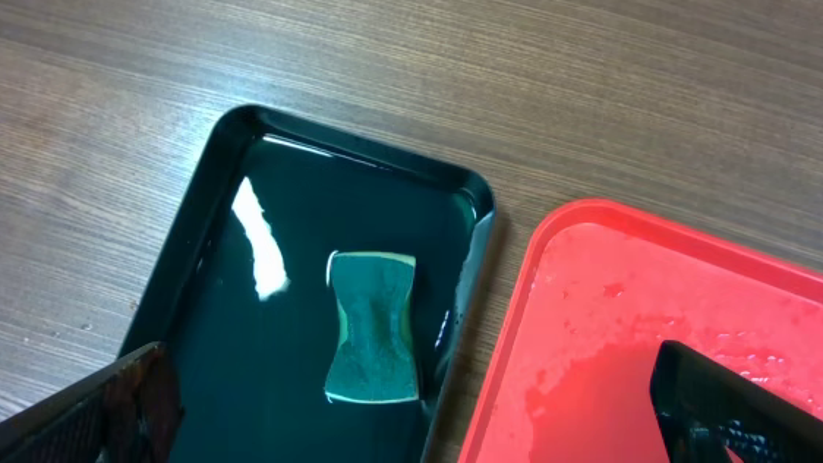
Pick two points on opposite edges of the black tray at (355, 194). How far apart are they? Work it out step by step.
Actual size ~ 19.3 cm
Edge pixels: (156, 265), (453, 354)
Apparent size = sqrt((453 - 156)**2 + (354 - 265)**2) = 310 px
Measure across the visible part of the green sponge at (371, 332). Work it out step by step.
Actual size ~ 8.8 cm
Edge pixels: (371, 252), (371, 403)
Apparent size = 403 - 252 = 151 px
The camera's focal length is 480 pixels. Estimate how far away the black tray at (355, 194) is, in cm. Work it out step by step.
Depth = focal length * actual size / apparent size = 480 * 19.3 / 310 = 29.9 cm
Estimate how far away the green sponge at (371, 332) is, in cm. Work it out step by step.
Depth = focal length * actual size / apparent size = 480 * 8.8 / 151 = 28.0 cm
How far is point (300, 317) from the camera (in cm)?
31.5
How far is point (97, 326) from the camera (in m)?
0.315
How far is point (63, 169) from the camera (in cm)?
33.8
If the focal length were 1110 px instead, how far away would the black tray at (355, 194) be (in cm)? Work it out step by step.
Depth = focal length * actual size / apparent size = 1110 * 19.3 / 310 = 69.1 cm
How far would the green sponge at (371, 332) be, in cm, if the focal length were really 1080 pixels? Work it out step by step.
Depth = focal length * actual size / apparent size = 1080 * 8.8 / 151 = 62.9 cm
